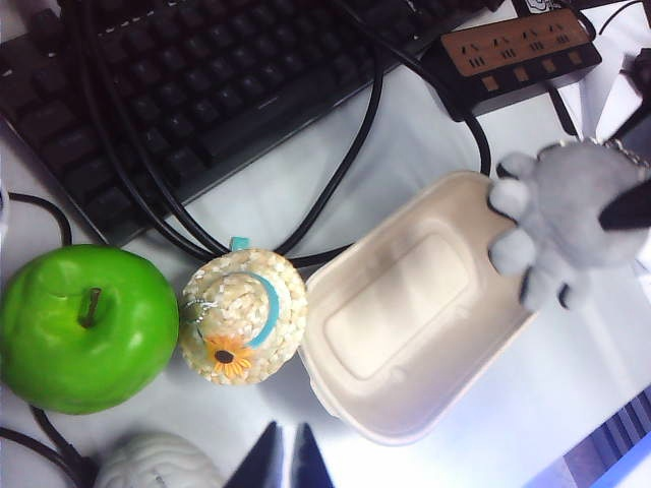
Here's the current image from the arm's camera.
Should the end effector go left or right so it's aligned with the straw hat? Left
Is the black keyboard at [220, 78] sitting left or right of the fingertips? Left
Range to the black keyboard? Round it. About 30 cm
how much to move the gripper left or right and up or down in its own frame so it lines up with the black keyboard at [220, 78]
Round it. Left: 7 cm and up: 3 cm
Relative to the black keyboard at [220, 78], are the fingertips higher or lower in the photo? Lower
